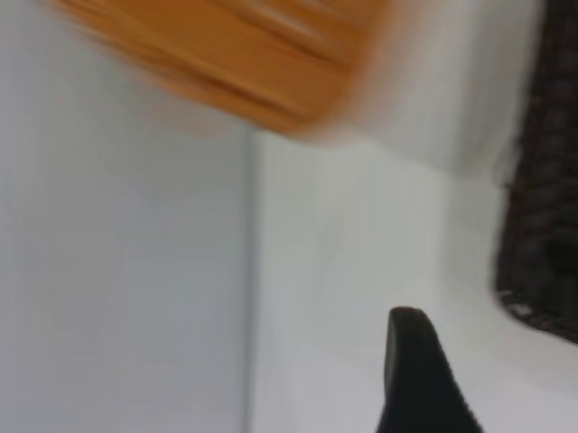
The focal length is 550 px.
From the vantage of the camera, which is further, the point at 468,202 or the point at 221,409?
the point at 221,409

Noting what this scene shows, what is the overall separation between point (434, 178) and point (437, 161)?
0.02 m

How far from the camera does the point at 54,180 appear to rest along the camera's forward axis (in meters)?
0.49

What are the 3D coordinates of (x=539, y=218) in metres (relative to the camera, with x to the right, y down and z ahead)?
(0.199, -0.004, 0.455)

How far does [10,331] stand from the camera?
1.611 ft

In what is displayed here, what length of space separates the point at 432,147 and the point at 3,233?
374 mm

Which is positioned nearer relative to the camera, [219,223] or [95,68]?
[95,68]

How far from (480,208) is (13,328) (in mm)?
422

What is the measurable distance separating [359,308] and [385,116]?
193 mm

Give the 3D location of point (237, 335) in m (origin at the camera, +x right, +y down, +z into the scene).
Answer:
(-0.073, 0.141, 0.697)

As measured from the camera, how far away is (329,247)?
1.890ft

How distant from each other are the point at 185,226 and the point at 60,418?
227mm

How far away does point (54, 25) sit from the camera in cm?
46.4

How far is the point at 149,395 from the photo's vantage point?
62.8 cm

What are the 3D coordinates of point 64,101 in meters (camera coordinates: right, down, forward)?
(-0.198, -0.105, 0.481)

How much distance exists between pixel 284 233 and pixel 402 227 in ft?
0.46

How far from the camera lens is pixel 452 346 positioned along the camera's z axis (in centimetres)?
51.8

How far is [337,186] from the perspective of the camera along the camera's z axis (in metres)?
0.56

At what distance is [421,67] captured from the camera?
1.601ft

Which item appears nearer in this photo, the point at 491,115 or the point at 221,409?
the point at 491,115

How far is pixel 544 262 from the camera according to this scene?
45.5 cm
